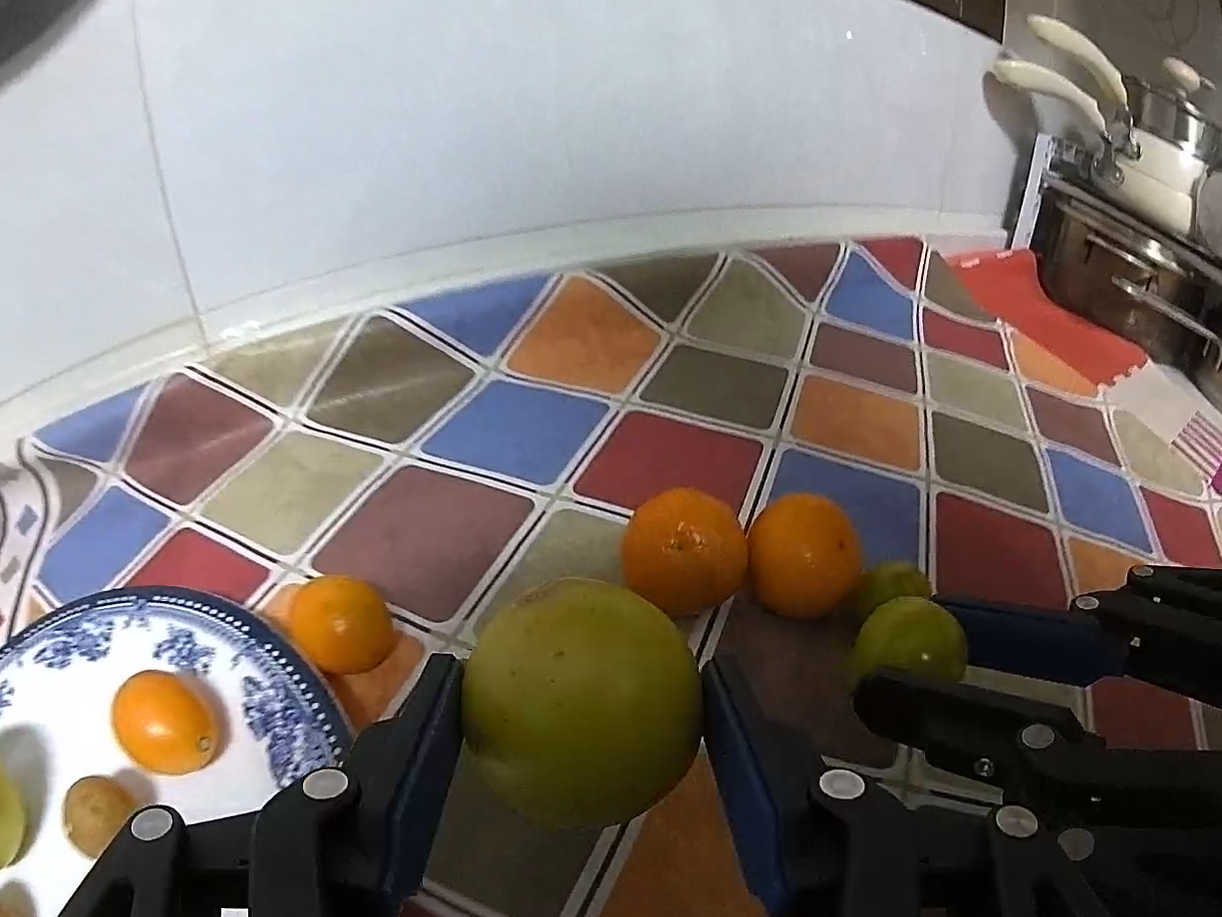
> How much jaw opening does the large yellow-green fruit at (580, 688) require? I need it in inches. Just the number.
1.8
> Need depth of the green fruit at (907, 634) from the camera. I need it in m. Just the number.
0.132
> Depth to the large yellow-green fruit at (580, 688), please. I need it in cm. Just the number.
10.2
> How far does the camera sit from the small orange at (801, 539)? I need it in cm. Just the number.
18.4
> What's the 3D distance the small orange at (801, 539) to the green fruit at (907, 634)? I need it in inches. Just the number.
2.3
